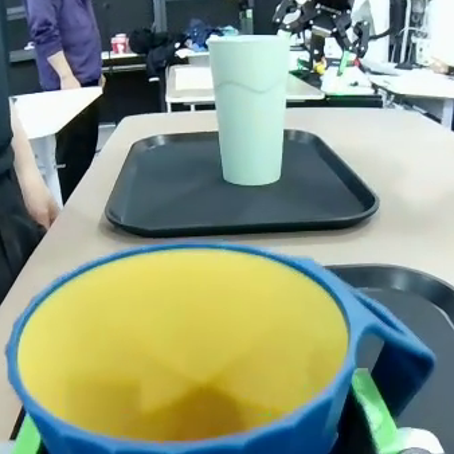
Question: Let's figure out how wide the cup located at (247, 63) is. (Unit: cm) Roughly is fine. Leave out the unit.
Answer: 7

